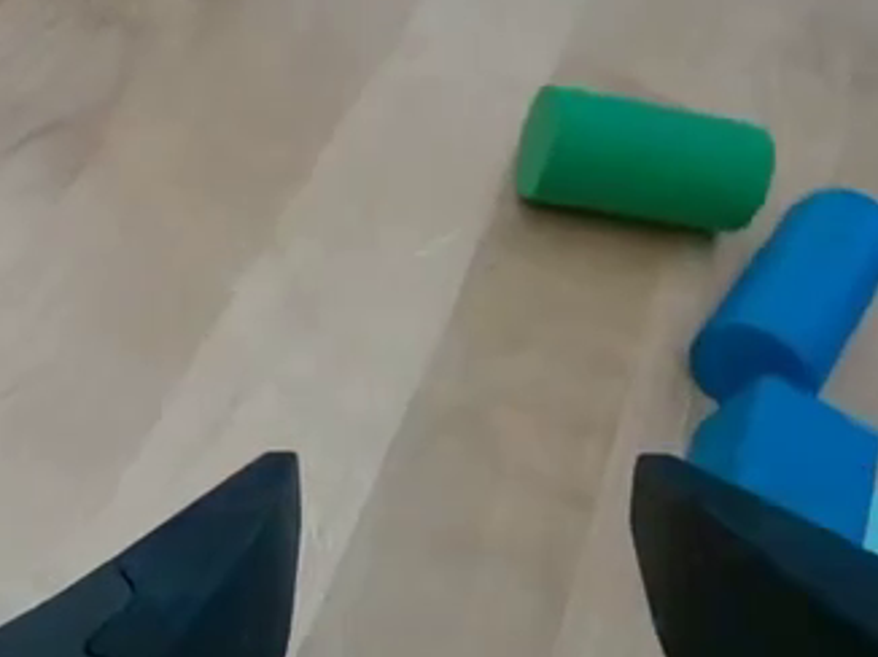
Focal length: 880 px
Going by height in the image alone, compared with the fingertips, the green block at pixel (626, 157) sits higher.
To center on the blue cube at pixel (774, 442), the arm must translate right.
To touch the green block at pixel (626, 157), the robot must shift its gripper 2.0 in right, 1.1 in up and 4.9 in forward.
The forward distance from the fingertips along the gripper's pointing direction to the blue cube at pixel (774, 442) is 2.6 in.
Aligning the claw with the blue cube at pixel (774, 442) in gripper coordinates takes 2.7 in right and 0.9 in down.
